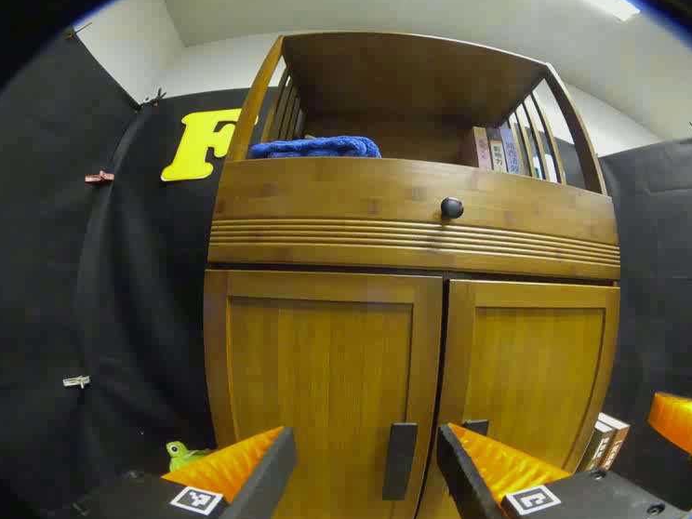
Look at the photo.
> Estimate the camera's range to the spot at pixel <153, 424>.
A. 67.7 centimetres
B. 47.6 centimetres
A. 67.7 centimetres
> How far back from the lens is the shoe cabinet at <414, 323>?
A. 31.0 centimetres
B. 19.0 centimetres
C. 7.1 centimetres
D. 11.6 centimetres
A. 31.0 centimetres
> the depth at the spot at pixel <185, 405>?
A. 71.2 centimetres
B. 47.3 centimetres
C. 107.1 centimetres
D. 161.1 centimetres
A. 71.2 centimetres
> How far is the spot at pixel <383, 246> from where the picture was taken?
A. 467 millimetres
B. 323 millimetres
B. 323 millimetres
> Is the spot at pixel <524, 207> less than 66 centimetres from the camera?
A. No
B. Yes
B. Yes
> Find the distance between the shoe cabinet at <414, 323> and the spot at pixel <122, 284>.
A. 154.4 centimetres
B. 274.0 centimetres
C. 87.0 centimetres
C. 87.0 centimetres
